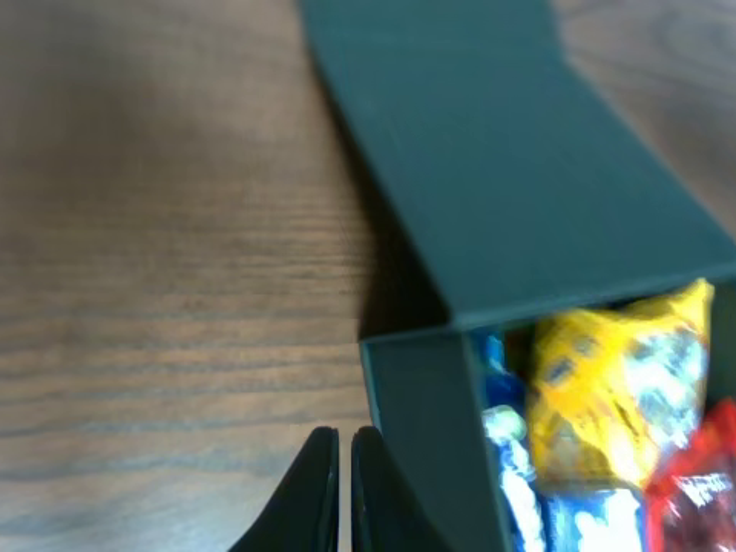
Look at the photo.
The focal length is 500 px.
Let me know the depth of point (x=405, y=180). 212 millimetres
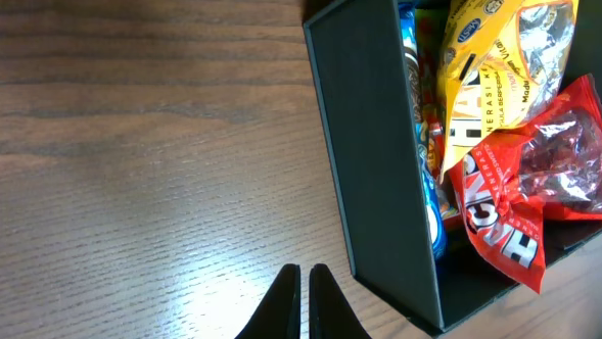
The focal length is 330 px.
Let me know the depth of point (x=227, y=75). 193 millimetres
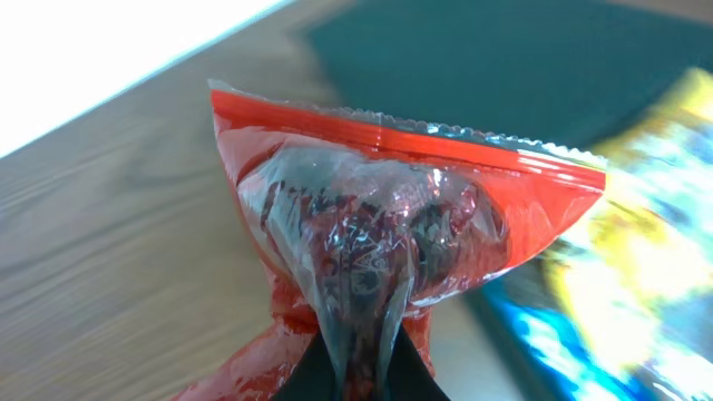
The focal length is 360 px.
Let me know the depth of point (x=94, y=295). 293 millimetres
